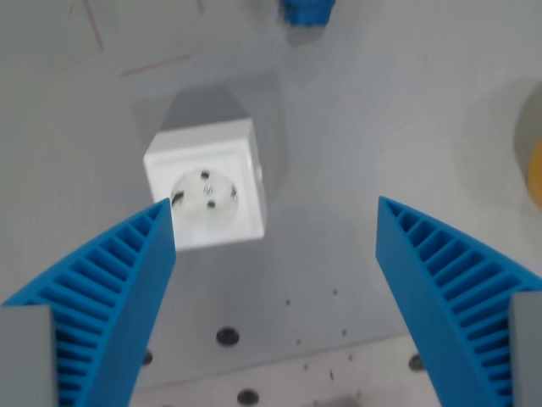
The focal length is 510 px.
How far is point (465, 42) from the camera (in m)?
0.315
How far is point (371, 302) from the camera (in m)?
0.385
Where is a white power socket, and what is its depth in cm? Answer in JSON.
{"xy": [204, 167], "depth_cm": 29.2}
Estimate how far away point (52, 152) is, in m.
0.337
